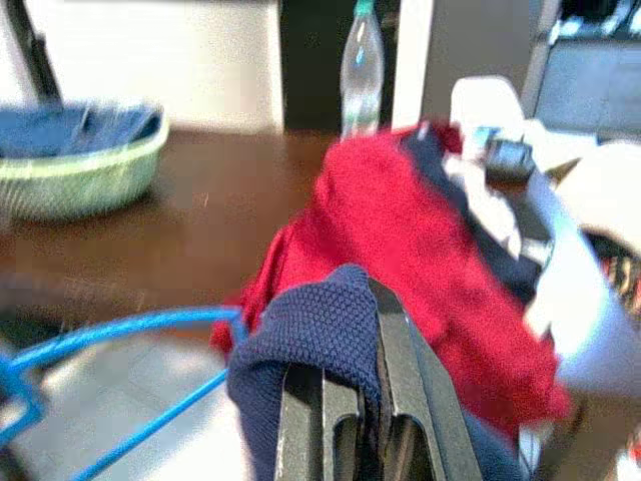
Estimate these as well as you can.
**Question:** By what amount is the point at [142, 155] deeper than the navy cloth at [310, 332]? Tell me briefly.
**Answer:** It's 21.6 inches deeper.

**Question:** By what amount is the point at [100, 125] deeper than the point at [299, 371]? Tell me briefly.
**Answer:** It's 23.1 inches deeper.

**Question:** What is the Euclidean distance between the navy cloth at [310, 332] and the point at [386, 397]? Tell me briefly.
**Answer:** I get 0.7 inches.

